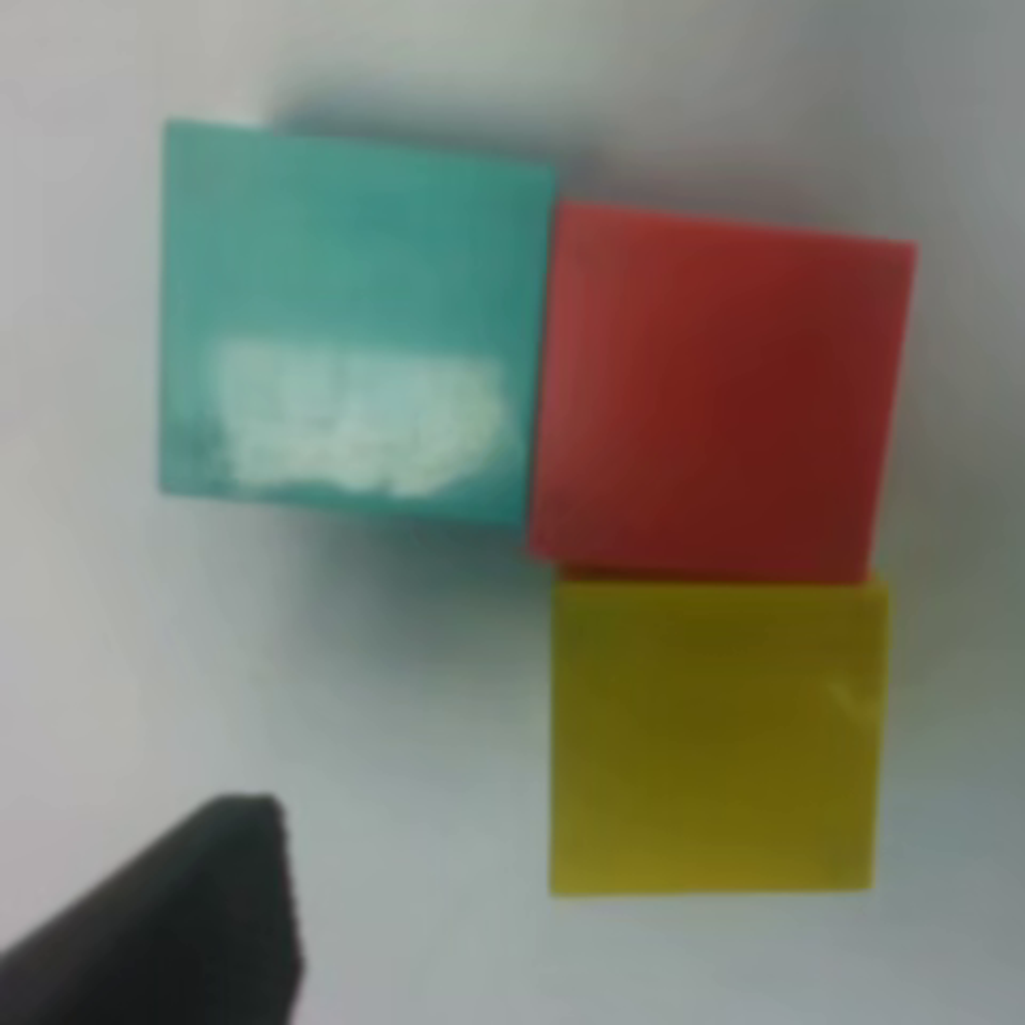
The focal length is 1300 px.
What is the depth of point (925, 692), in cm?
19.7
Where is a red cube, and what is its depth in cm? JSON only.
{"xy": [724, 393], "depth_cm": 14.7}
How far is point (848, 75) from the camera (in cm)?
17.7
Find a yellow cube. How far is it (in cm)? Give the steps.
Position in the image: (716, 737)
Edge pixels: (552, 735), (882, 735)
Size in pixels = 882 - 552 = 330 px
True size ≈ 4.0 cm
Depth = focal length * true size / size in pixels = 1300 * 4.0 / 330 = 15.8 cm
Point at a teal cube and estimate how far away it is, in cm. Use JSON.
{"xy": [344, 319], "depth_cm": 14.3}
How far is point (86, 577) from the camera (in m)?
0.183
